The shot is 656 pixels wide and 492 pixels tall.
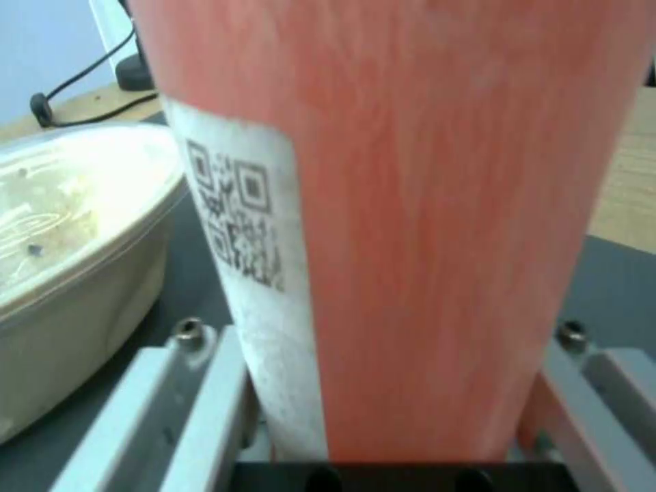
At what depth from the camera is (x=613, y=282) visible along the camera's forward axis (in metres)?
0.188

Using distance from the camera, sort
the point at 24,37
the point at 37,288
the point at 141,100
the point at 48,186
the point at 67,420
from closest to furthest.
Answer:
the point at 37,288, the point at 67,420, the point at 48,186, the point at 141,100, the point at 24,37

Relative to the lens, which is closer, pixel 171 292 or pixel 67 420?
pixel 67 420

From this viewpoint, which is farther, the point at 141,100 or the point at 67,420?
the point at 141,100

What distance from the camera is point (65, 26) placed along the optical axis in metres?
0.875

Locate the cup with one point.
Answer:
(424, 205)

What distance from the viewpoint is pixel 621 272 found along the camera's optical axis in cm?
19.3

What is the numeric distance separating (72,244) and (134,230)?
89mm

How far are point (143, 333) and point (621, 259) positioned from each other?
0.934 ft

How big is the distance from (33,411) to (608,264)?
313 millimetres

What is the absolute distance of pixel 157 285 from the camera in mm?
199

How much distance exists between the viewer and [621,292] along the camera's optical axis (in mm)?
183

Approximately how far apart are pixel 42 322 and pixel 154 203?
0.060 meters

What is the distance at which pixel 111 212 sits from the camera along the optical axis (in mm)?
220

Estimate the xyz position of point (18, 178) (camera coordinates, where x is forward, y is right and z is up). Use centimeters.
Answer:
(19.9, -18.6, 3.0)

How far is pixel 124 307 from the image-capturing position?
17.6 cm

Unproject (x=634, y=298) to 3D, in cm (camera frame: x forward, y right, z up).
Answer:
(18.0, 16.8, -2.2)

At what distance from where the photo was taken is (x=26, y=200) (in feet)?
0.656
